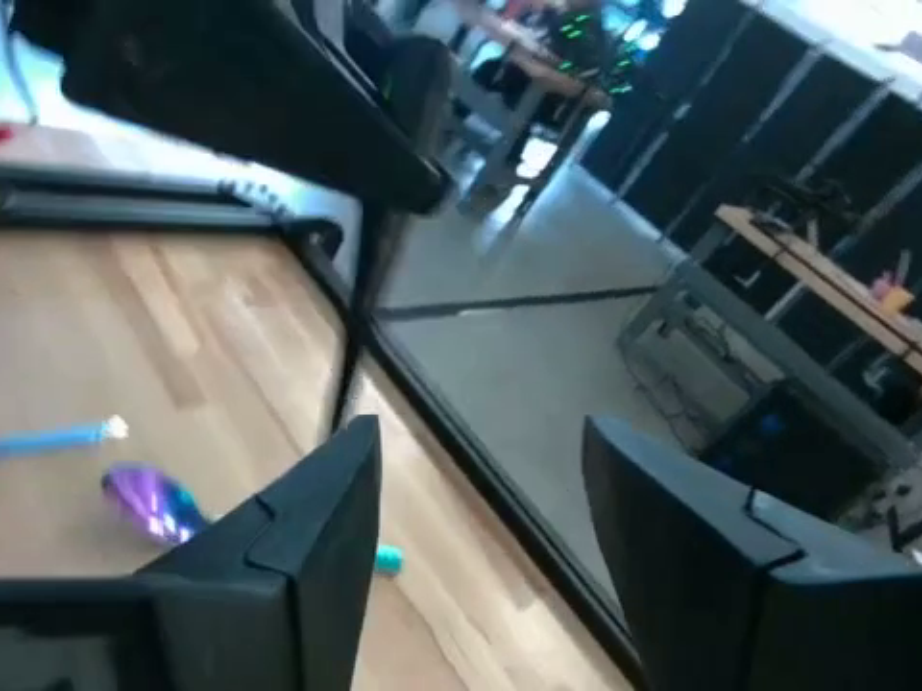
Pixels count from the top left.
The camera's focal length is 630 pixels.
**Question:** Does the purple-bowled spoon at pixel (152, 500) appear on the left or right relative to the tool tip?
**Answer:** Left

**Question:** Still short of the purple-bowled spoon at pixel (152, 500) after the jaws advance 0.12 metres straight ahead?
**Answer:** Yes

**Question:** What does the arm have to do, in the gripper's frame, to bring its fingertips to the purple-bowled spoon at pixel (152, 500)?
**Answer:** 0.175 metres left, then 0.158 metres down, then 0.209 metres forward

